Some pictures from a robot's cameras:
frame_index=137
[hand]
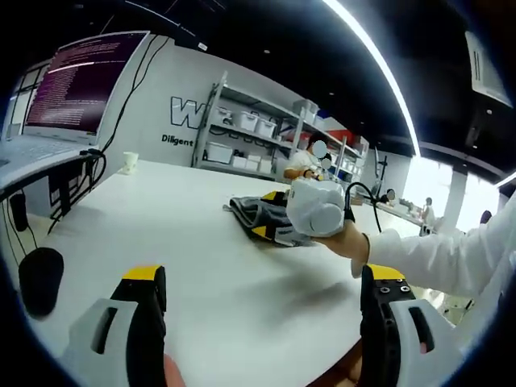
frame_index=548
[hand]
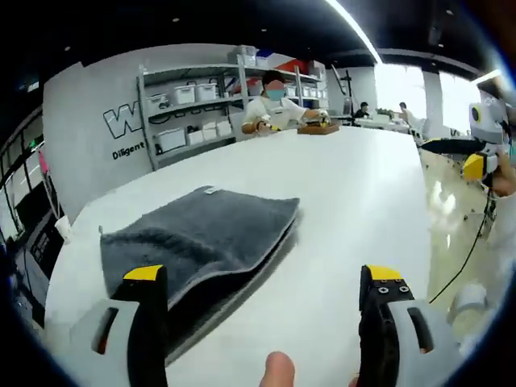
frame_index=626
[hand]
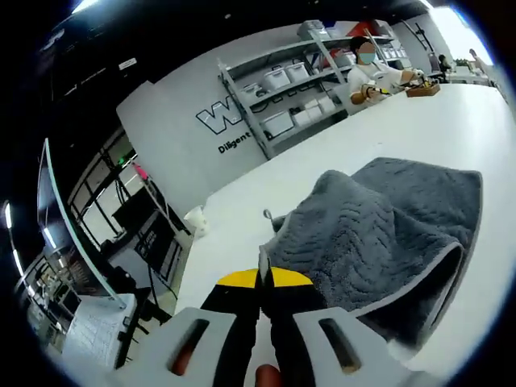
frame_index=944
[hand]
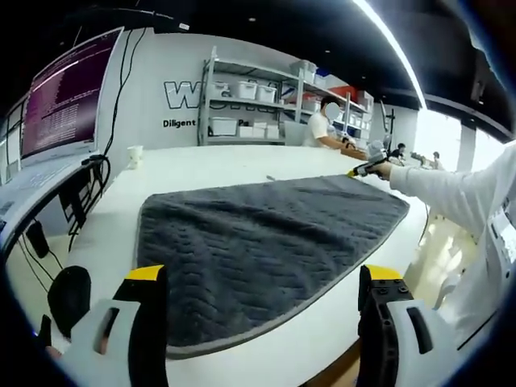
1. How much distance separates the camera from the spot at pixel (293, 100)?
298 cm
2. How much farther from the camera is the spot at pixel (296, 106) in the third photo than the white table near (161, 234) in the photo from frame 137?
226 cm
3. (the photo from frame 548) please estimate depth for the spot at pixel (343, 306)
15 cm
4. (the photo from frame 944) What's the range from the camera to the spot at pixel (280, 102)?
268 cm
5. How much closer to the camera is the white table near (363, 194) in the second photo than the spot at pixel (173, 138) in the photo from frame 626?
182 cm
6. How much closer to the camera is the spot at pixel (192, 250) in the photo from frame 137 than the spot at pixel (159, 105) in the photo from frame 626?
172 cm
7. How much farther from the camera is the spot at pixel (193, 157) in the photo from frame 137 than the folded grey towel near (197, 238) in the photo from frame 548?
234 cm
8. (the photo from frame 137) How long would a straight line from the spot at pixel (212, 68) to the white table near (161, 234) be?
304 cm
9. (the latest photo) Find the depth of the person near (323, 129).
165 cm
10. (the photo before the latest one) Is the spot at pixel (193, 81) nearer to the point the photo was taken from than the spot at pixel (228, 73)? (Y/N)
N
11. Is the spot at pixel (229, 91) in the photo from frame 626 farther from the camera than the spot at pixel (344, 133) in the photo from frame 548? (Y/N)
Y
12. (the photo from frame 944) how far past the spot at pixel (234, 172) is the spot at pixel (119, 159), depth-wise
131 cm
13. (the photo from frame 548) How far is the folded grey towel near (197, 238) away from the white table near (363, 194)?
36 cm
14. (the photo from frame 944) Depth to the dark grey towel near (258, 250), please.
22 cm
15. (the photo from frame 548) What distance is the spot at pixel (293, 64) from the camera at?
383 cm
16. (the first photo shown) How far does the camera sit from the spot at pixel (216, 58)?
220 cm
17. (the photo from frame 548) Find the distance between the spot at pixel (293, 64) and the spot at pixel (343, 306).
539 cm
